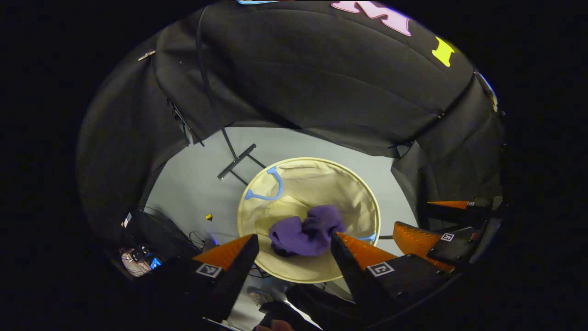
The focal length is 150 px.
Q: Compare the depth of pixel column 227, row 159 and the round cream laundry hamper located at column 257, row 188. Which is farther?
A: pixel column 227, row 159
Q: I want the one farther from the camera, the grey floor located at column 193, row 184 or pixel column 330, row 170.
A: grey floor located at column 193, row 184
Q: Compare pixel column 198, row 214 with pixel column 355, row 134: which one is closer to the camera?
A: pixel column 198, row 214
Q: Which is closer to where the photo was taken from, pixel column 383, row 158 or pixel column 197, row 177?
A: pixel column 197, row 177
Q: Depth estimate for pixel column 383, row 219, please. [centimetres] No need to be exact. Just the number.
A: 84
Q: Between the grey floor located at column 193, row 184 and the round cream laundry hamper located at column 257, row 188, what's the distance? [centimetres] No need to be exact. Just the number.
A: 62
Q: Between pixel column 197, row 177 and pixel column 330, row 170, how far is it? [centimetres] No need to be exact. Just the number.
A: 76
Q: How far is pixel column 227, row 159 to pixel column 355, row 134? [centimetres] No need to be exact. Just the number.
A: 80
